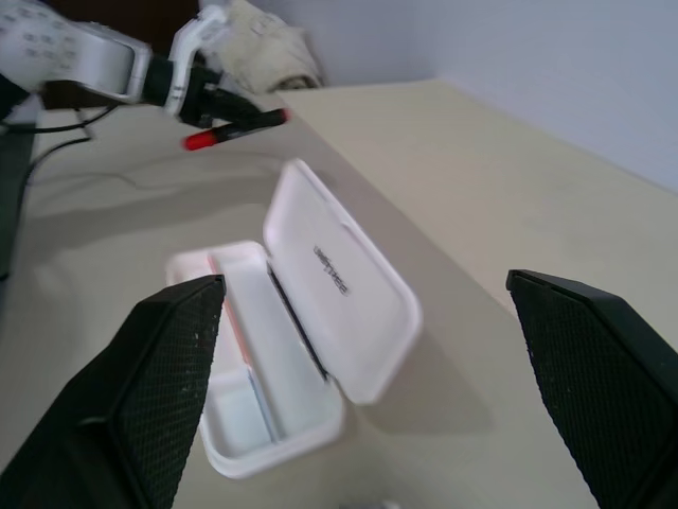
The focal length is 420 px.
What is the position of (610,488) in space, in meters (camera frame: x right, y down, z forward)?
(0.044, 0.037, 0.065)

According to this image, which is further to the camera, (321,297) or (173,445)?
(321,297)

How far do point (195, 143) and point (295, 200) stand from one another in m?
0.160

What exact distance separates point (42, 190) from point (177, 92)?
0.214 meters

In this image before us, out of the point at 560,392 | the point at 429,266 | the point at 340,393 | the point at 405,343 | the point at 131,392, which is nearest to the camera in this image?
the point at 131,392

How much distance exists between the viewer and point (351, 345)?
27.3cm

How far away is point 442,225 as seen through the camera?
471 mm

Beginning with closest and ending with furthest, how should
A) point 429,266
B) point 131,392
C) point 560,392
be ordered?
point 131,392 → point 560,392 → point 429,266

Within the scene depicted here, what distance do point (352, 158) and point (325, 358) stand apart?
1.190 ft

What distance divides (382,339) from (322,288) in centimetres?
7.7

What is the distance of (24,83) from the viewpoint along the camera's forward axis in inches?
12.87

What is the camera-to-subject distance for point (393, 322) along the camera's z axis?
0.237 metres

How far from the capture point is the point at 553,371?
0.268 ft

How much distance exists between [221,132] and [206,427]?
29.1 centimetres

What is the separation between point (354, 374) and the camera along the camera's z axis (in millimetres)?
266

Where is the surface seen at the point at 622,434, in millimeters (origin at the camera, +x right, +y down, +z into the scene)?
(44, 28, 63)

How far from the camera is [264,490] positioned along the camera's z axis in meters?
0.234

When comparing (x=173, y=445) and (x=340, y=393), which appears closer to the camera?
(x=173, y=445)

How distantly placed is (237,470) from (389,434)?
95 mm

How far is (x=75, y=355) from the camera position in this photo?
0.297 m

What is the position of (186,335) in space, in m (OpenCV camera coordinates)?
(-0.027, 0.015, 0.077)

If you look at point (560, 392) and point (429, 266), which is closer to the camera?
point (560, 392)

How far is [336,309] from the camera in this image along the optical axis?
291 mm
